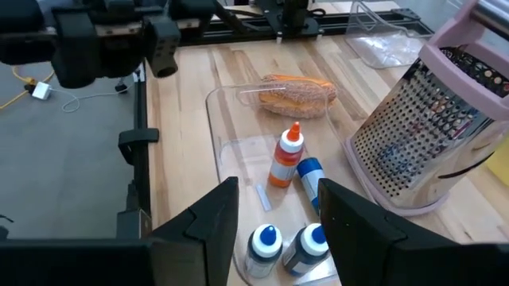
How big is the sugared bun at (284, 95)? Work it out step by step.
Physical size ~ 13.3 cm
Edges: (259, 92), (333, 101)
Size in the image = sqrt((333 - 259)**2 + (101 - 92)**2) = 75 px
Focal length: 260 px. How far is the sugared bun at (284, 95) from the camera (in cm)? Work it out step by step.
Depth = focal length * physical size / size in the image = 260 * 13.3 / 75 = 46.1 cm
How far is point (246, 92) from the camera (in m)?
0.509
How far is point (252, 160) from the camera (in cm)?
41.1
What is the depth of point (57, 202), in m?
1.219
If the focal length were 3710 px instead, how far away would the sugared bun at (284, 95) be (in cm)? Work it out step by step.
Depth = focal length * physical size / size in the image = 3710 * 13.3 / 75 = 657.9 cm
